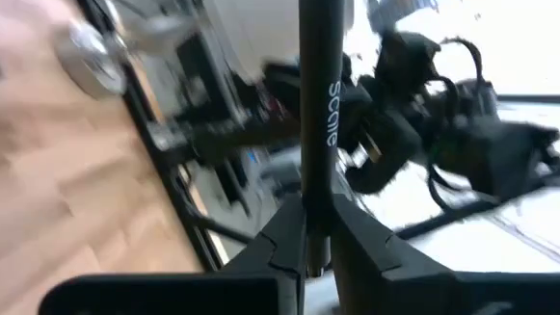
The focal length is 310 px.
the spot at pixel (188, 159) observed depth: 679 millimeters
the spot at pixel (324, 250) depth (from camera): 103 millimeters
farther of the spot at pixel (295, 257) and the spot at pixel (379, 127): the spot at pixel (379, 127)
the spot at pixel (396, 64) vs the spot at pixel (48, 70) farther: the spot at pixel (48, 70)
